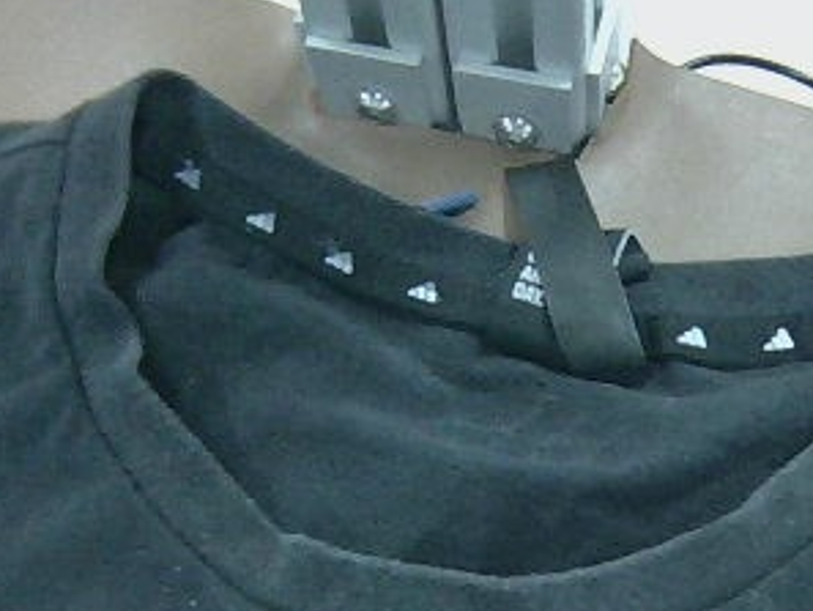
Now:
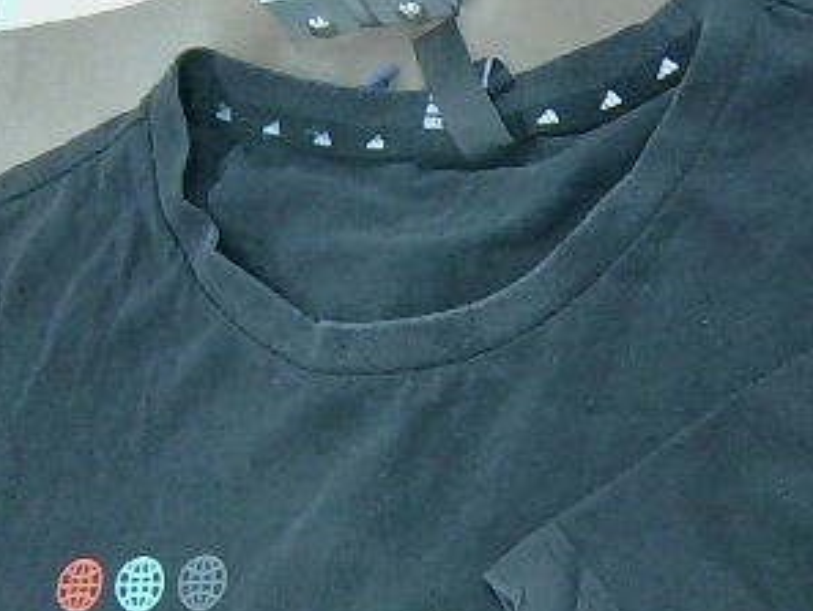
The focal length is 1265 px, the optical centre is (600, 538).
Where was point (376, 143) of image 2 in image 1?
[424, 293]
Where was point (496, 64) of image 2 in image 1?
[633, 242]
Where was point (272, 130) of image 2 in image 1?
[262, 222]
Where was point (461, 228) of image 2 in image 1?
[545, 456]
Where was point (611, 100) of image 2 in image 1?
[781, 340]
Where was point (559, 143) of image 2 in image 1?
[700, 377]
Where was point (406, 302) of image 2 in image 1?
[439, 542]
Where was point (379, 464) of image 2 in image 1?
out of view
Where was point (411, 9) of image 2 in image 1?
[519, 129]
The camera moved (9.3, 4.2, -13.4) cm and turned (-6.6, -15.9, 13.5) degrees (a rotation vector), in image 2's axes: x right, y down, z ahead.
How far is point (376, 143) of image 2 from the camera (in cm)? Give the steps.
In image 1: (424, 293)
Lens distortion: small
Corrected for the turn = (424, 293) rotated by (6.6, 15.9, -13.5) degrees = (703, 148)
Disparity in x = 703 - 376 = 327 px
Pixels from centre = 703 - 600 = 103 px
Depth = (focal length · move right - pixels from centre · move ahead) / disparity = (1265 · 9.3 - 103 · (-13.4)) / 327 = (11764.5 - (-1380.2)) / 327 = 13144.7 / 327 = 40.2 cm
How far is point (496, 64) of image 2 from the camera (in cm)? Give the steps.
In image 1: (633, 242)
Lens distortion: small
Corrected for the turn = (633, 242) rotated by (6.6, 15.9, -13.5) degrees = (905, 26)
Disparity in x = 905 - 496 = 409 px
Pixels from centre = 905 - 600 = 305 px
Depth = (focal length · move right - pixels from centre · move ahead) / disparity = (1265 · 9.3 - 305 · (-13.4)) / 409 = (11764.5 - (-4087)) / 409 = 15851.5 / 409 = 38.8 cm
